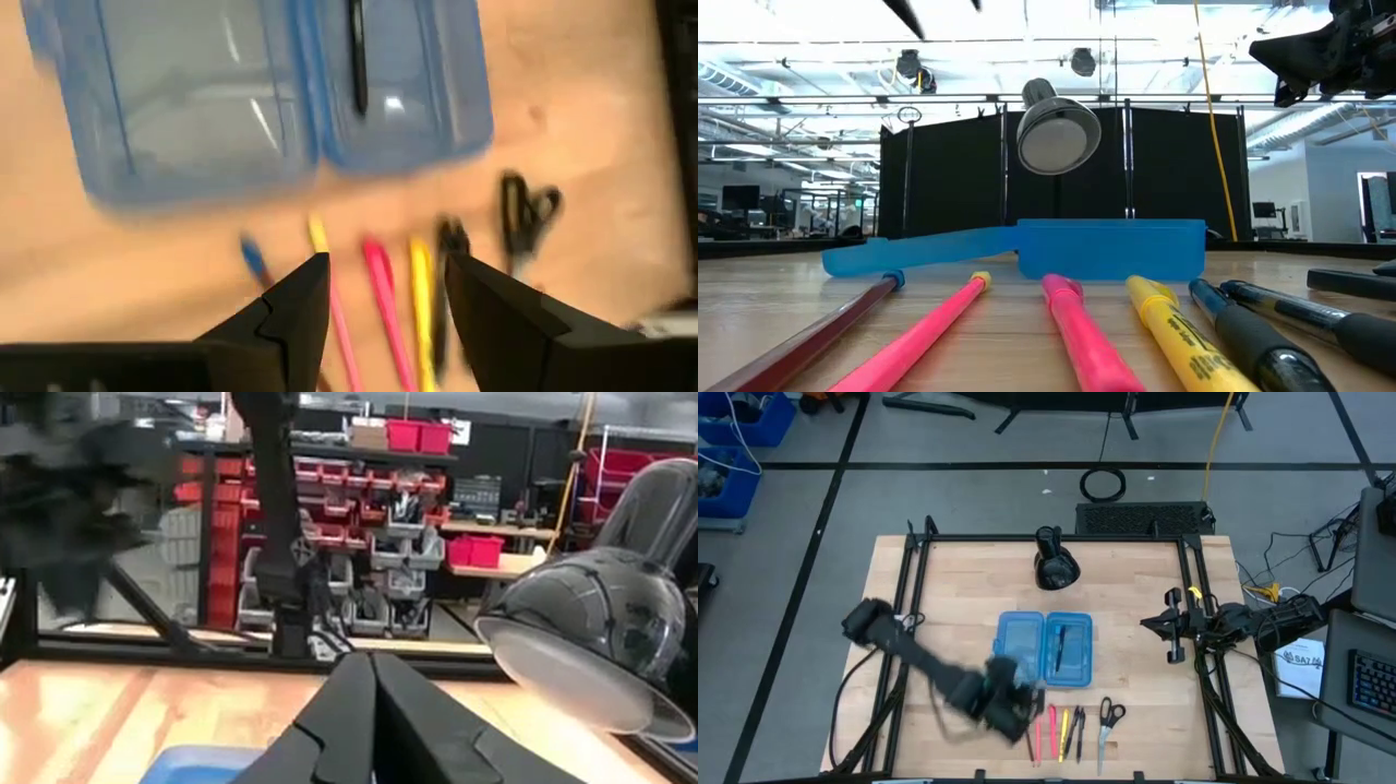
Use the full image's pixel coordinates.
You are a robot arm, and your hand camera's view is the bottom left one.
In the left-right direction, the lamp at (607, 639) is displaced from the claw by 135 mm to the right.
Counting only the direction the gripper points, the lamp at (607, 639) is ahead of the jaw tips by 159 mm.
